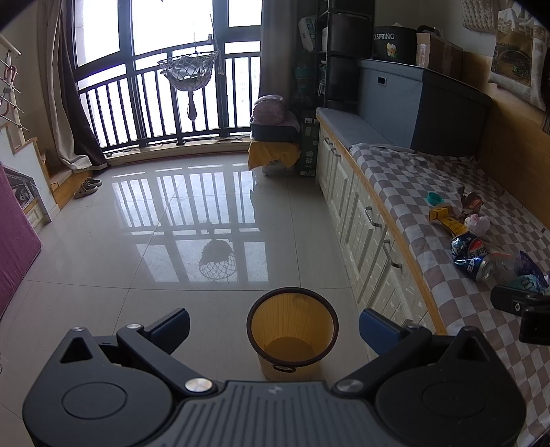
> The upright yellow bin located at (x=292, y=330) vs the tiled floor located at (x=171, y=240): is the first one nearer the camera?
yes
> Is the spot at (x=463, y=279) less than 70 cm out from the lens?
yes
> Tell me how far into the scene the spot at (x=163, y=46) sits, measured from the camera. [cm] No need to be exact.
152 cm from the camera.
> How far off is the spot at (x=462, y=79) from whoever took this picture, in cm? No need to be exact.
Around 75 cm.
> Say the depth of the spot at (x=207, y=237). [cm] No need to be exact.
Its depth is about 134 cm.
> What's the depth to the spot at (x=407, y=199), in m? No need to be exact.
I'd say 0.59 m.
